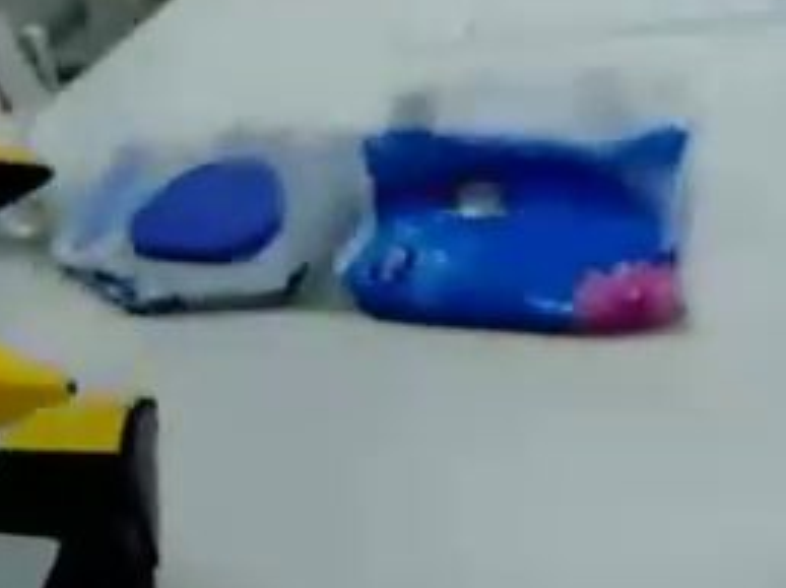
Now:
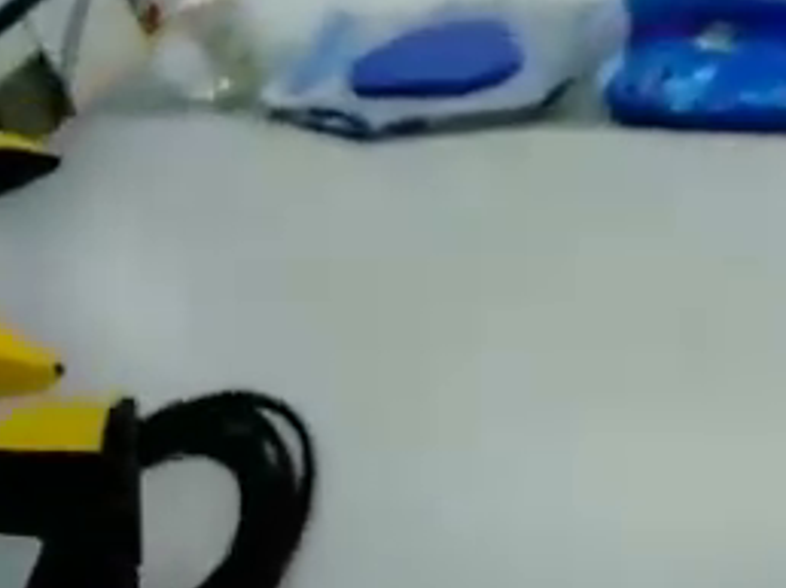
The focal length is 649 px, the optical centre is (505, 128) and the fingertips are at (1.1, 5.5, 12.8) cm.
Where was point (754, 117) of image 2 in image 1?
[512, 316]
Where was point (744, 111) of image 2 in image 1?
[500, 309]
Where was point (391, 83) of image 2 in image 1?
[158, 247]
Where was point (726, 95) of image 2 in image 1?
[480, 287]
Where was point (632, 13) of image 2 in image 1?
[374, 176]
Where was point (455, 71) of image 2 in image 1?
[215, 236]
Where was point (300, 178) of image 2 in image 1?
[87, 349]
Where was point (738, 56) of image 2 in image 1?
[507, 225]
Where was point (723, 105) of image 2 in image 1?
[476, 300]
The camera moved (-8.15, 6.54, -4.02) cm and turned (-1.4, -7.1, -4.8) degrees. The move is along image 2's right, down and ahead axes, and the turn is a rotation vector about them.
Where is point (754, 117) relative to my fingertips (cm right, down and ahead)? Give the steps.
Same point in image 1: (512, 316)
Lens distortion: small
Without the rotation = (512, 316) rotated by (1.4, 7.1, 4.8) degrees = (577, 304)
Disparity in y = 304 − 117 = 187 px
Pixels from centre = 304 − 128 = 176 px
Depth = (focal length × move down − pixels from centre × move ahead) / disparity = (649 × 6.54 − 176 × (-4.02)) / 187 = (4244.46 − (-707.52)) / 187 = 4951.98 / 187 = 26.5 cm
Right of the camera ≈ 10.7 cm
Down from the camera ≈ -0.5 cm
Offset = (right, down, depth) − fingertips = (10.7, -0.5, 26.5) − (1.1, 5.5, 12.8) = (9.6, -6.0, 13.7) cm
Would closing now pinch that exact spot? no
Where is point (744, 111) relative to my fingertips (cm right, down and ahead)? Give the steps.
Same point in image 1: (500, 309)
Lens distortion: small
Without the rotation = (500, 309) rotated by (1.4, 7.1, 4.8) degrees = (566, 295)
Disparity in y = 295 − 111 = 184 px
Pixels from centre = 295 − 128 = 167 px
Depth = (focal length × move down − pixels from centre × move ahead) / disparity = (649 × 6.54 − 167 × (-4.02)) / 184 = (4244.46 − (-671.34)) / 184 = 4915.8 / 184 = 26.7 cm
Right of the camera ≈ 10.3 cm
Down from the camera ≈ -0.7 cm
Offset = (right, down, depth) − fingertips = (10.3, -0.7, 26.7) − (1.1, 5.5, 12.8) = (9.2, -6.2, 13.9) cm
Would closing now pinch that exact spot? no
